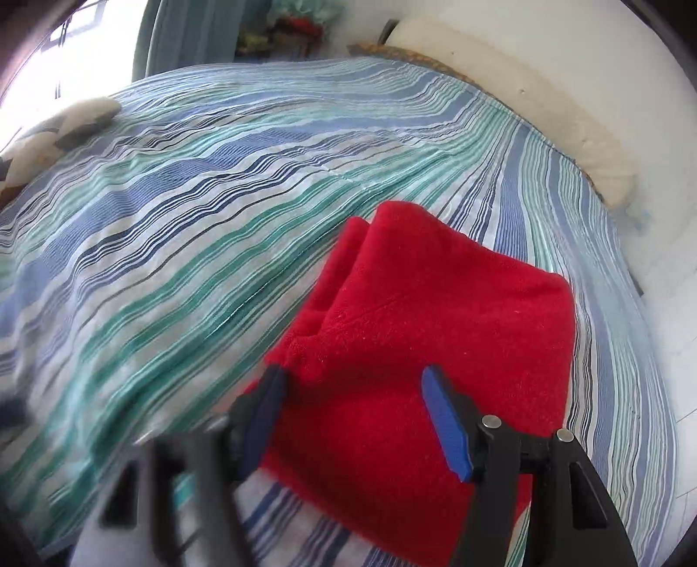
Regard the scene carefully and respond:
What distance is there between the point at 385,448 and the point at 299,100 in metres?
0.528

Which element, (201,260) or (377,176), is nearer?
(201,260)

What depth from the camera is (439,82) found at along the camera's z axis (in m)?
0.925

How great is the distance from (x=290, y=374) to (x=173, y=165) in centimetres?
22.7

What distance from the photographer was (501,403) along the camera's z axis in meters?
0.110

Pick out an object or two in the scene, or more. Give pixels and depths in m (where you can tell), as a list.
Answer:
- cream padded cushion (522, 100): 0.866 m
- red fleece garment (435, 305): 0.141 m
- striped bedspread (196, 196): 0.171 m
- patterned pillow (65, 127)

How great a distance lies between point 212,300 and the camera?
130 millimetres

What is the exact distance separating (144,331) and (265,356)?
0.065m

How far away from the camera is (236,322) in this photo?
129 millimetres

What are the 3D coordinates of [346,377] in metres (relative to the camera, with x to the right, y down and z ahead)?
(-0.001, 0.033, 0.112)

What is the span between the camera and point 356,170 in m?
0.261

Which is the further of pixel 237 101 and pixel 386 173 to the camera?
pixel 237 101

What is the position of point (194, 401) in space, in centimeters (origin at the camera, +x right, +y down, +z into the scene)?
(-6.8, 4.5, 9.8)

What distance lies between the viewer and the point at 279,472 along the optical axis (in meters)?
0.091

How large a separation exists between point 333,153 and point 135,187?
210 millimetres

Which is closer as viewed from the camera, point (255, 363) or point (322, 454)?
point (322, 454)

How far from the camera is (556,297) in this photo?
175mm

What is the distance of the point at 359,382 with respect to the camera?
11.2 centimetres
